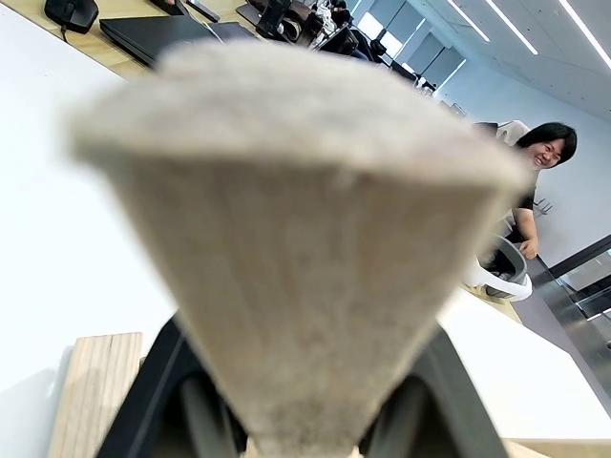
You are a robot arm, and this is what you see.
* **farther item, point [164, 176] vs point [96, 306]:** Point [96, 306]
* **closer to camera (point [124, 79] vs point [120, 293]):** Point [120, 293]
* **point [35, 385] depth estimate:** 16.4 centimetres
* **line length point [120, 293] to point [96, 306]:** 1.8 centimetres
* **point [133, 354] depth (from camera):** 19.3 centimetres
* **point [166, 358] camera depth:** 5.8 centimetres
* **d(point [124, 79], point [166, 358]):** 48.9 centimetres
